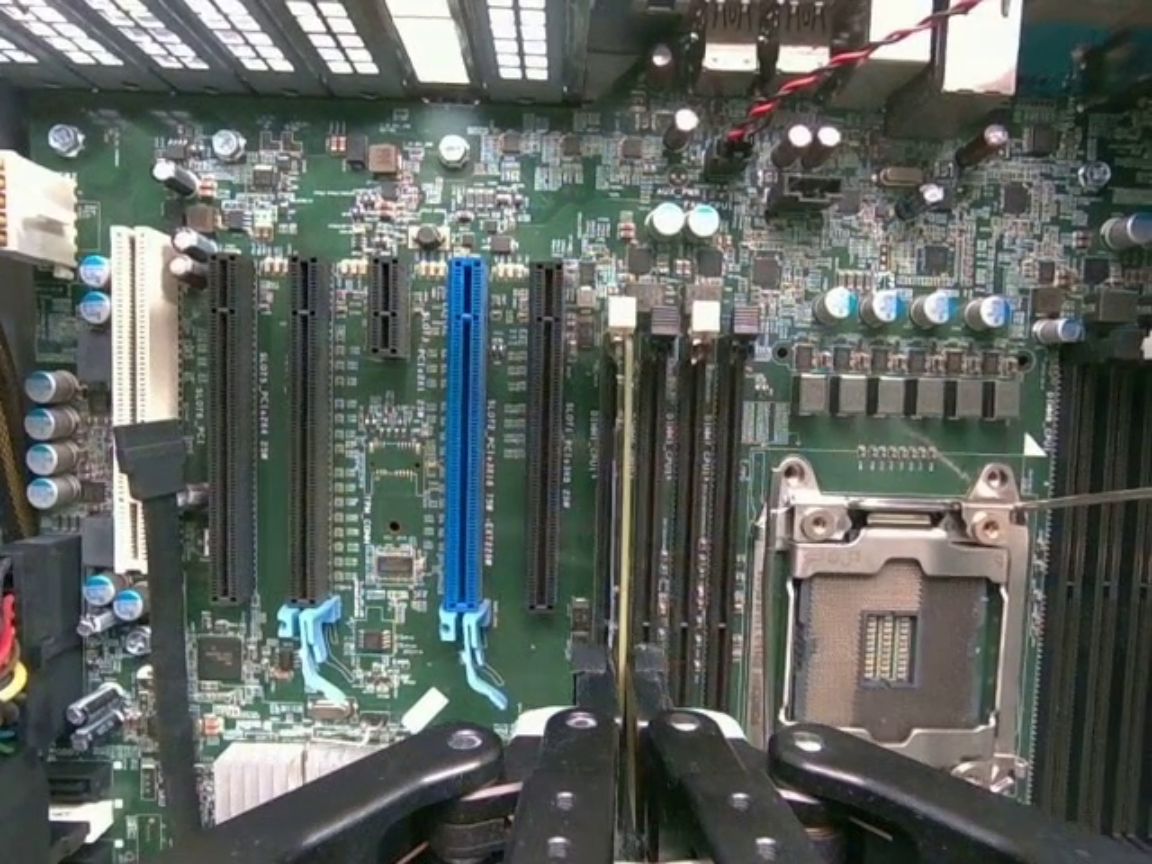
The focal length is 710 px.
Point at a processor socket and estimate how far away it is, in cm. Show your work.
Pixel: (895, 621)
Endpoints: (787, 621), (1025, 625)
Size in the image = √((1025 - 787)² + (625 - 621)²) = 238 px
Physical size ≈ 6.7 cm
Depth = focal length × physical size / size in the image = 710 × 6.7 / 238 = 20.0 cm
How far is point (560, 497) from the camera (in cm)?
19.0
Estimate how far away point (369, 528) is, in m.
0.19
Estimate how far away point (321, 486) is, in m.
0.18
